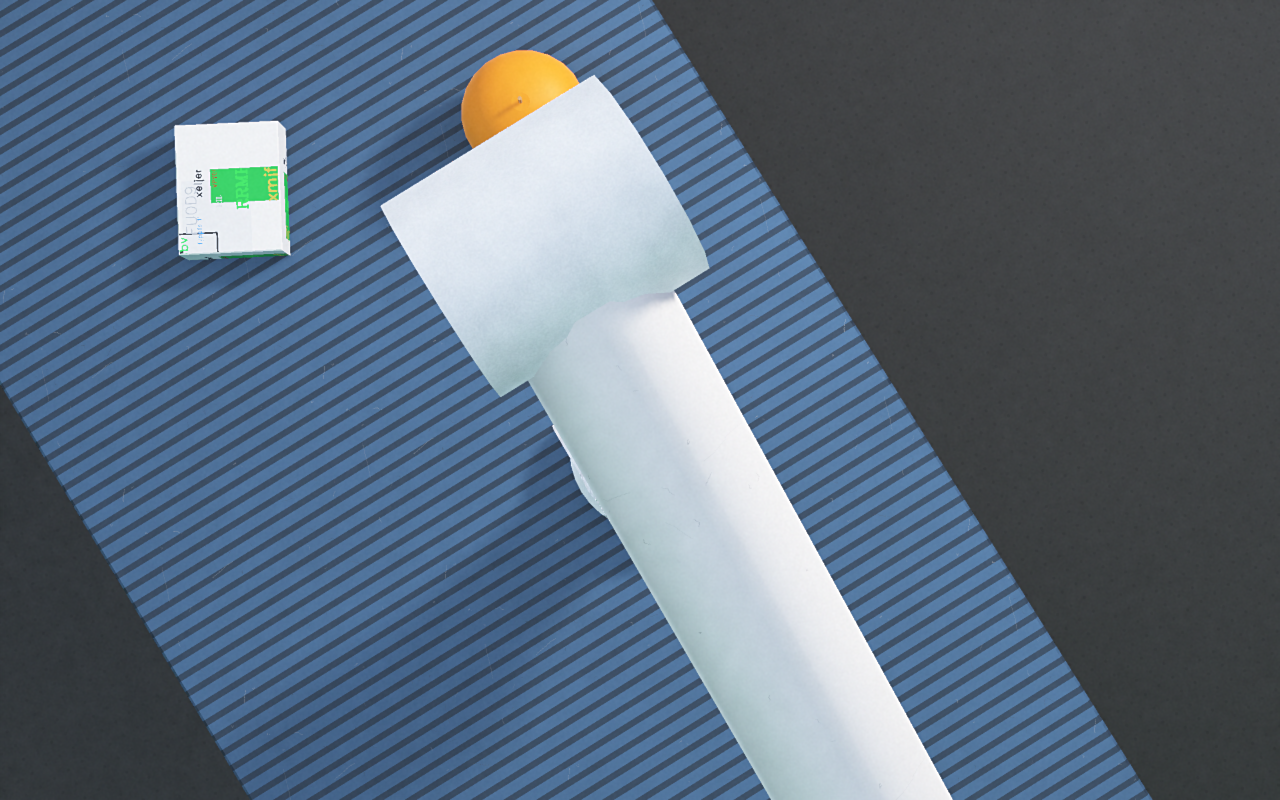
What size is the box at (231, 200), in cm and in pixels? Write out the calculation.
Real size ≈ 8.9 cm
Edge pixels: (229, 123), (234, 257)
Size in the image = √((234 - 229)² + (257 - 123)²) = 134 px
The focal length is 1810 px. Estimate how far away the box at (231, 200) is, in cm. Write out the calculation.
Depth = focal length · real size / size in the image = 1810 · 8.9 / 134 = 120.2 cm
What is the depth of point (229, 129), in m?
1.21
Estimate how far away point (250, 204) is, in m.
1.20
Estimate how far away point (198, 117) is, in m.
1.23
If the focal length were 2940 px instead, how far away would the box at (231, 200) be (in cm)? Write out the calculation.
Depth = focal length · real size / size in the image = 2940 · 8.9 / 134 = 195.3 cm
